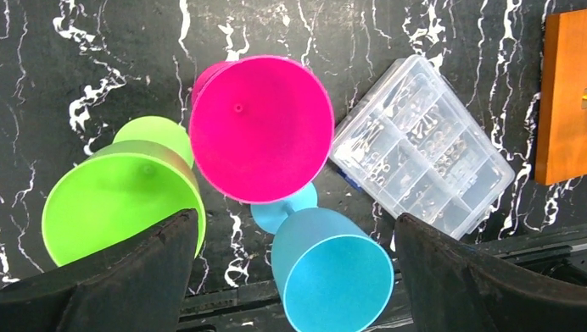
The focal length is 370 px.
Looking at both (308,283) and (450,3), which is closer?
(308,283)

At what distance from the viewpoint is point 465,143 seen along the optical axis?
39.5cm

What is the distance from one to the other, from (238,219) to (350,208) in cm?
13.0

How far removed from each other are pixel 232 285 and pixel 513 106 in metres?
0.40

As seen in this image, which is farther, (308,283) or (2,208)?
(2,208)

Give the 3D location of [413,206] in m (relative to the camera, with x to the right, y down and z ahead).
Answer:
(0.133, 0.045, 0.402)

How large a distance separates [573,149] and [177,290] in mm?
534

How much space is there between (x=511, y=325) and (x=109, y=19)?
1.155 feet

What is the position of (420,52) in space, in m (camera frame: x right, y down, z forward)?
(0.137, -0.123, 0.396)

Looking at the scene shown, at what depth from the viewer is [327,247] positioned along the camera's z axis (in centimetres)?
31.8

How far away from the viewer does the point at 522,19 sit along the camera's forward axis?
0.42 meters

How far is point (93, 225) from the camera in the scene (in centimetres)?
21.7

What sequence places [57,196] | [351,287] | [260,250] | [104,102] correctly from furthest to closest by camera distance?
[260,250] → [104,102] → [351,287] → [57,196]

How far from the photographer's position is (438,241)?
0.10m

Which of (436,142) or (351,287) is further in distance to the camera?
(436,142)

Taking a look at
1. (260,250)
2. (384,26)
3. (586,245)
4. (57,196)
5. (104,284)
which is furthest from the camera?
(586,245)

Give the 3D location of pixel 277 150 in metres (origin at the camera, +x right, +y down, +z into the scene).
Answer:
(-0.011, -0.011, 0.254)

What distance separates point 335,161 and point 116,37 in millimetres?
225

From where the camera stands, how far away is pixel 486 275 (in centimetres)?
8.0

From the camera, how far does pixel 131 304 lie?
0.302 ft

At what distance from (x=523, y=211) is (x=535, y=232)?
1.93 inches

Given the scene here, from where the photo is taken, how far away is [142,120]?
1.124 feet

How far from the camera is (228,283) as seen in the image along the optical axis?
413 millimetres
